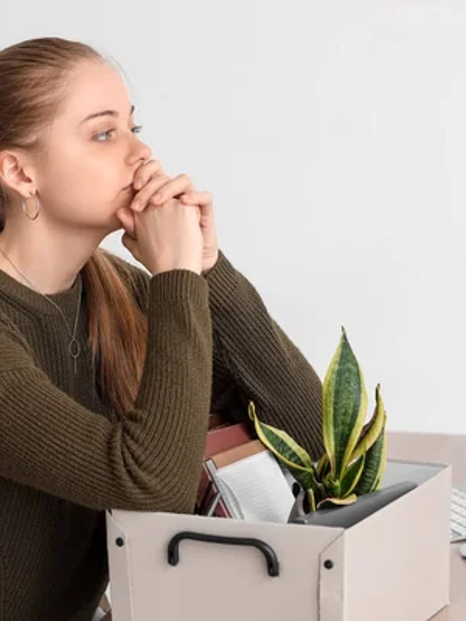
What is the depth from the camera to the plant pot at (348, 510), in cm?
232.2
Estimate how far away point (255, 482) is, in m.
2.466
